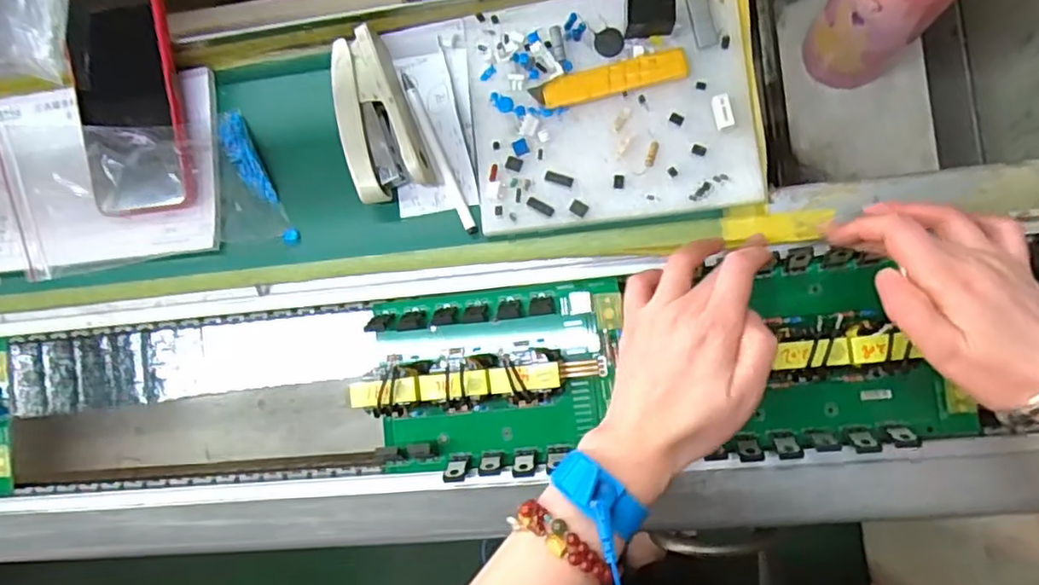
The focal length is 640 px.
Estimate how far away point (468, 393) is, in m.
0.393
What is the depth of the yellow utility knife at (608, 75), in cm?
42.8
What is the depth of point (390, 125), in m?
0.432
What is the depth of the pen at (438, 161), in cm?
44.9
